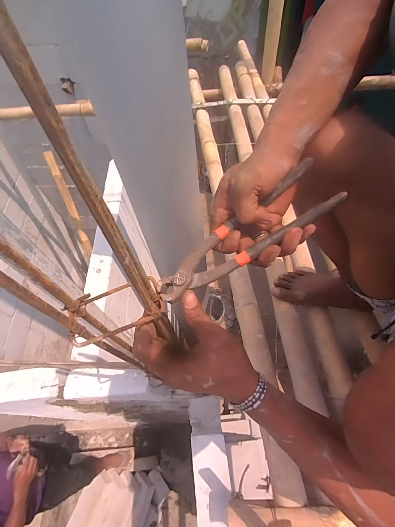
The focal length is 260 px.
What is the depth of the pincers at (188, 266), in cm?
28.0
